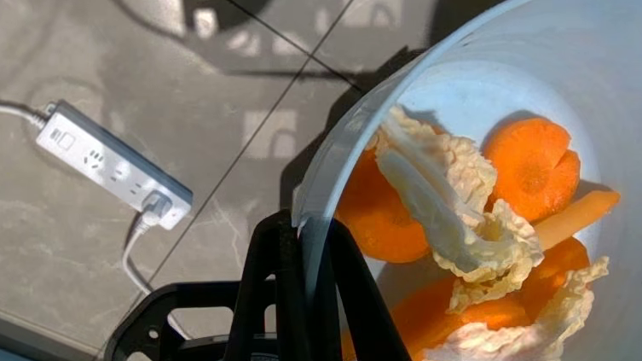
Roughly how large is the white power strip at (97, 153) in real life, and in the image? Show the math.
Actual span ≈ 21.0 cm
Endpoints: (47, 120), (187, 213)
Span in the image = √((187 - 47)² + (213 - 120)²) = 168 px
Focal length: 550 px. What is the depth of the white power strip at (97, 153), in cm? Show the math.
Distance = focal length · actual span / span in the image = 550 · 21.0 / 168 = 68.8 cm
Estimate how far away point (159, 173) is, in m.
0.738
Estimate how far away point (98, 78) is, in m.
0.670
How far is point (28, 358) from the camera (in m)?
0.961
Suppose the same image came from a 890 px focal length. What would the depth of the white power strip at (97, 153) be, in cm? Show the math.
Distance = focal length · actual span / span in the image = 890 · 21.0 / 168 = 111.2 cm
